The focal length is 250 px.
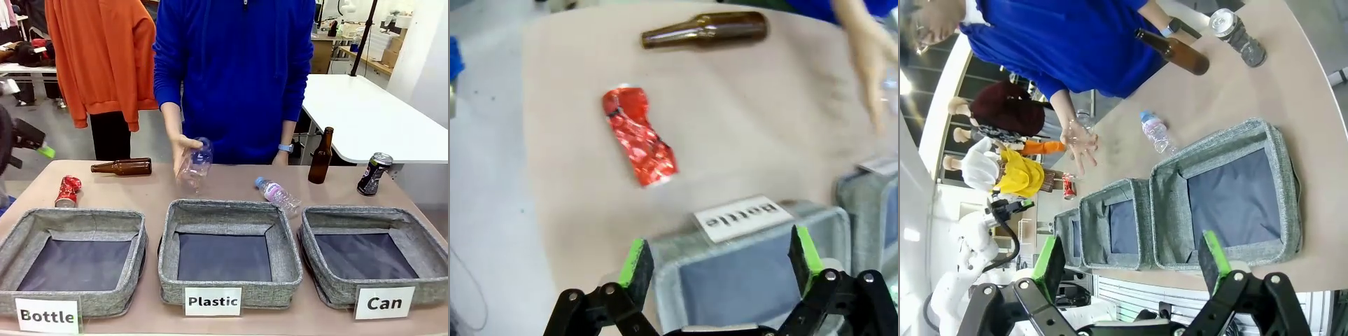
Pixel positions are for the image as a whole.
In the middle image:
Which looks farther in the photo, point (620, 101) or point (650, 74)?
point (650, 74)

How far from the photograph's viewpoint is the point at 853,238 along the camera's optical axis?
0.341 metres

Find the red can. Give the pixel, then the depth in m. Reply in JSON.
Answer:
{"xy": [640, 137], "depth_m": 0.295}

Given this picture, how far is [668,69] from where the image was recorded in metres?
0.342

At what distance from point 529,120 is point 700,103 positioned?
239 millimetres

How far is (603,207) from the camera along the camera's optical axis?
0.320 metres

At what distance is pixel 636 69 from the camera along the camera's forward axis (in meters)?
0.333

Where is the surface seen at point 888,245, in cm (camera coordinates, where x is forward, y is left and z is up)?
(43.0, -51.2, -17.5)

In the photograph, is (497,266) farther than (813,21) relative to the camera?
Yes

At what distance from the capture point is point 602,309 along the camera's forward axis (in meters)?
0.090

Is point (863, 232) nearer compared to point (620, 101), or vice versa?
point (620, 101)

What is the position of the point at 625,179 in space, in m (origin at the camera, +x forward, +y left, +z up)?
(0.327, 0.063, -0.010)

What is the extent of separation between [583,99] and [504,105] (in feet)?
2.519

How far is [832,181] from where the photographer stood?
0.399 metres

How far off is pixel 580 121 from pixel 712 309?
33.0 centimetres

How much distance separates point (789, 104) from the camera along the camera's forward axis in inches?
15.10

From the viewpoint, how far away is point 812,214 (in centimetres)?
30.4

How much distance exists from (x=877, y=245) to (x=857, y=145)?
217 millimetres
